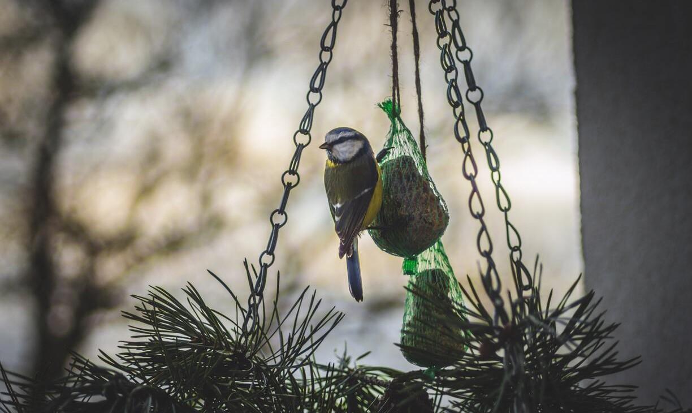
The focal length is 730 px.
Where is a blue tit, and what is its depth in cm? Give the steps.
Location: (351, 194)
Edges: (349, 127), (357, 301)
Span in pixels = sqrt((357 - 349)^2 + (301 - 127)^2) = 174 px
True span ≈ 11.7 cm
Depth = focal length * true span / span in pixels = 730 * 11.7 / 174 = 49.1 cm
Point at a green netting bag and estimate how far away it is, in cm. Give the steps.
Location: (407, 196)
Edges: (389, 99), (414, 256)
Span in pixels = sqrt((414 - 389)^2 + (256 - 99)^2) = 159 px
True span ≈ 10.8 cm
Depth = focal length * true span / span in pixels = 730 * 10.8 / 159 = 49.6 cm
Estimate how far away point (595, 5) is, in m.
0.592
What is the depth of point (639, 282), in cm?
52.9
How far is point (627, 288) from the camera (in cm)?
53.9
